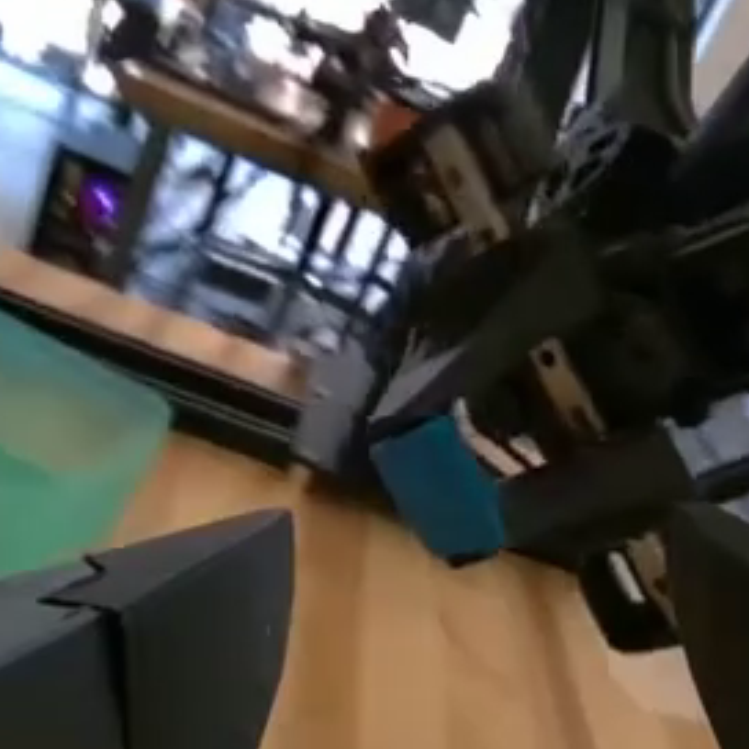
| the small blue block at pixel 439,483 width, estimated | 0.9 in. |
| the small blue block at pixel 439,483 longest dimension | 1.4 in. |
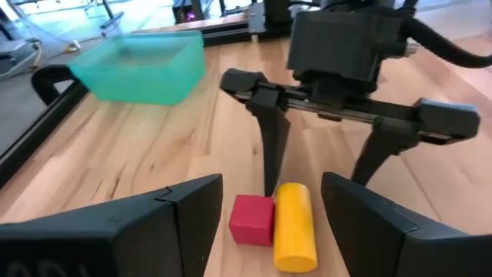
| the red cube at pixel 251,216 width, estimated | 1.3 in. |
